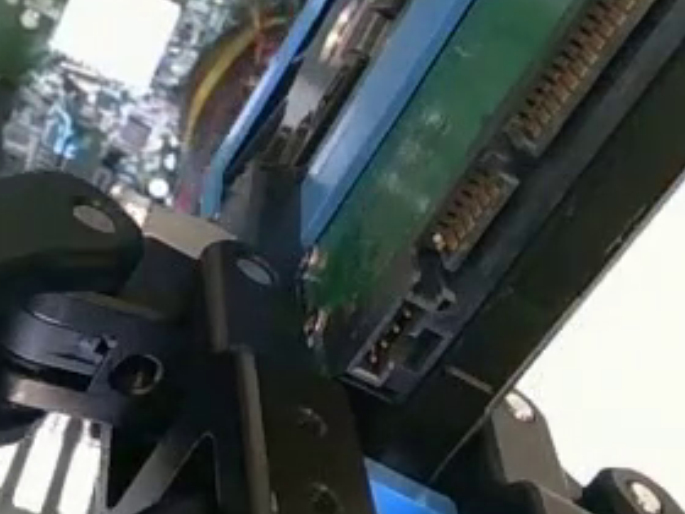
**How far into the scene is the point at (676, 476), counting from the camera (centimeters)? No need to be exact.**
61 centimeters, roughly.

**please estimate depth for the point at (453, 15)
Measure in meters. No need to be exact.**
0.13 meters.

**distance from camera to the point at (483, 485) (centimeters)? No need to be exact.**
Roughly 11 centimeters.

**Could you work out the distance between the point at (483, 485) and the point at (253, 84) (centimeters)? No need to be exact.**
I get 30 centimeters.

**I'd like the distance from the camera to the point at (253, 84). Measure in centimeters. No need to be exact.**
Maybe 39 centimeters.

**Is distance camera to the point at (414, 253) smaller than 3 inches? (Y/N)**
N

